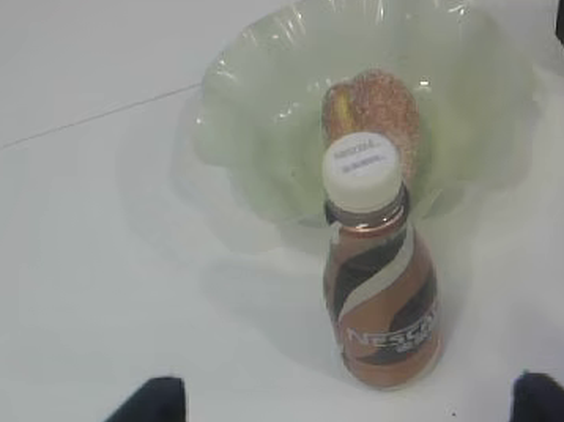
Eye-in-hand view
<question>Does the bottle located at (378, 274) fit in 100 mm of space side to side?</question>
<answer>yes</answer>
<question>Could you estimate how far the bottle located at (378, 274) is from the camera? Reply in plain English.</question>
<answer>It's 345 mm away.</answer>
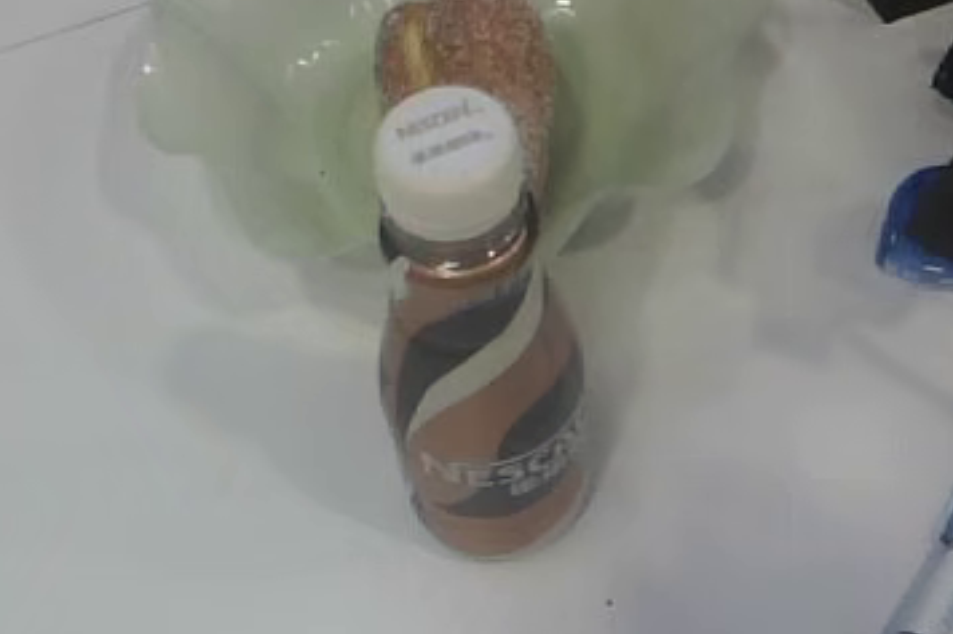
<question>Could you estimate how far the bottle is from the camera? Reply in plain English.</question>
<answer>It's 325 mm away.</answer>
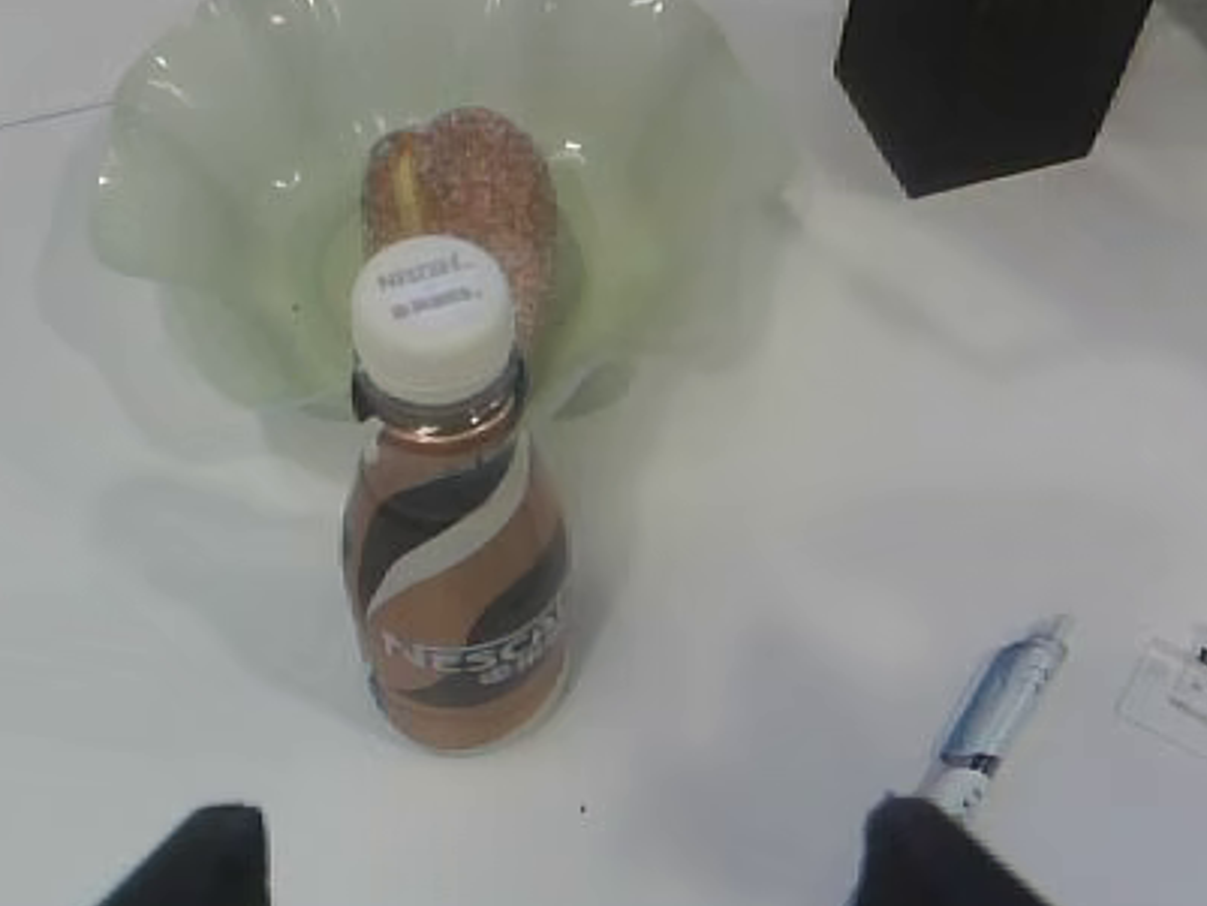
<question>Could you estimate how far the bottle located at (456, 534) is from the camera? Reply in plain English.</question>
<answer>It's 325 mm away.</answer>
